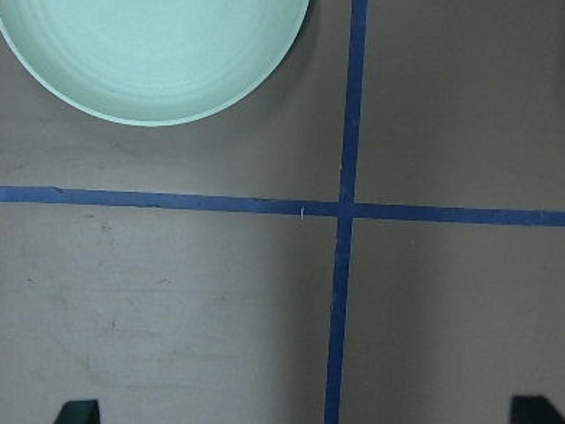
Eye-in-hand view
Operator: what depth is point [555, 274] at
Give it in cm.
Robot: 46.4 cm.
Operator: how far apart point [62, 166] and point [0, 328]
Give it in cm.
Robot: 12.1 cm.
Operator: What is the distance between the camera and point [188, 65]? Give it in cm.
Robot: 42.6 cm.
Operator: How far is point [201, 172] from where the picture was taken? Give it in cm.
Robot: 44.2 cm.
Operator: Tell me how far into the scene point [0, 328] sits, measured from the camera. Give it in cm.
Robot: 45.5 cm.
